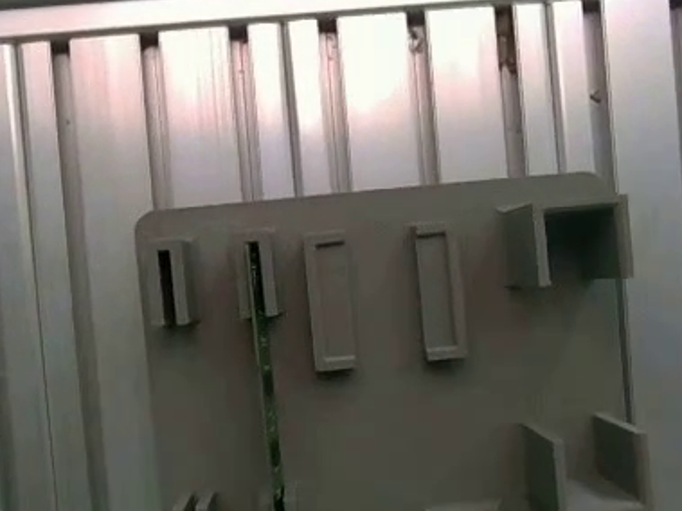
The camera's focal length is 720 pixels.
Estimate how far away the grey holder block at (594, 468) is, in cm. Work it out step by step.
Physical span ≈ 4.9 cm
Edge pixels: (526, 476), (647, 462)
Apparent span = √((647 − 526)² + (476 − 462)²) = 122 px
Distance = focal length × physical span / apparent span = 720 × 4.9 / 122 = 28.9 cm
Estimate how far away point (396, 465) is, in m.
0.313
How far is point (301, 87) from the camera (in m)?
0.318
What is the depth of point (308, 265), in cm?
30.0
